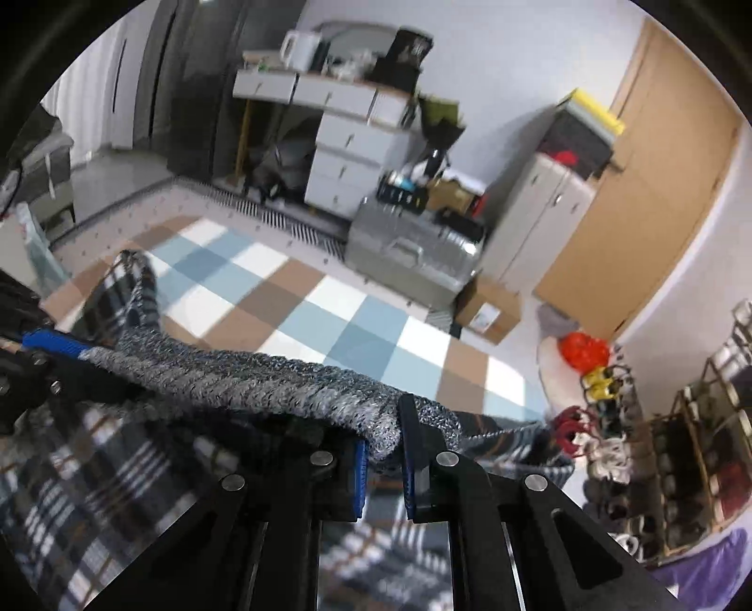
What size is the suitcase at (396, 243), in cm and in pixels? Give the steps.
Physical size ≈ 46.3 cm
Edges: (353, 221), (469, 280)
Apparent size = √((469 − 353)² + (280 − 221)²) = 130 px
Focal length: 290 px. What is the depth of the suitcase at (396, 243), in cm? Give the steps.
Depth = focal length × physical size / apparent size = 290 × 46.3 / 130 = 103.3 cm
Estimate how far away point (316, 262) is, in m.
1.08
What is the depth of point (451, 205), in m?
0.97
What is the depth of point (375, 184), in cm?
110.0
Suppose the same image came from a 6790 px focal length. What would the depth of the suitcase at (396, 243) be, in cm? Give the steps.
Depth = focal length × physical size / apparent size = 6790 × 46.3 / 130 = 2418.3 cm
